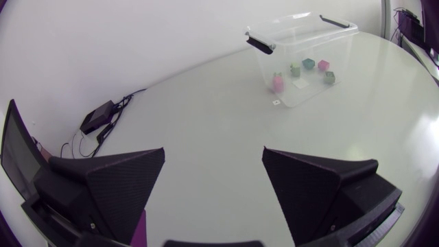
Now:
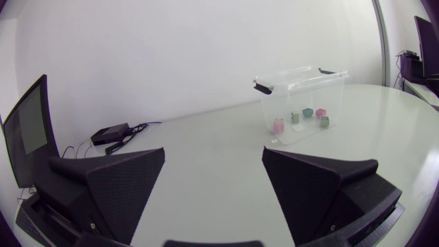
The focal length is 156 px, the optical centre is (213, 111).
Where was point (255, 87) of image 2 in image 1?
[248, 41]
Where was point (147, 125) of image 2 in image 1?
[132, 95]
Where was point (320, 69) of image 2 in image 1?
[321, 16]
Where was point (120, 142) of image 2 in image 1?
[109, 124]
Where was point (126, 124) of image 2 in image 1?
[110, 102]
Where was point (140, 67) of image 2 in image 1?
[109, 38]
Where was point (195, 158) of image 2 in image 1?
[191, 132]
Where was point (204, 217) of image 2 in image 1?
[214, 208]
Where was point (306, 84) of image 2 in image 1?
[315, 43]
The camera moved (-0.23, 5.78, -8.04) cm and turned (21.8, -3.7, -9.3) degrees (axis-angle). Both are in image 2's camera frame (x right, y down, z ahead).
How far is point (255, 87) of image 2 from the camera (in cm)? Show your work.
In image 1: (248, 41)
Lens distortion: too large to triangulate
Estimated depth ≈ 43.8 cm
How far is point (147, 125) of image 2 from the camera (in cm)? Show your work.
In image 1: (132, 95)
Lens distortion: too large to triangulate
Estimated depth ≈ 80.2 cm
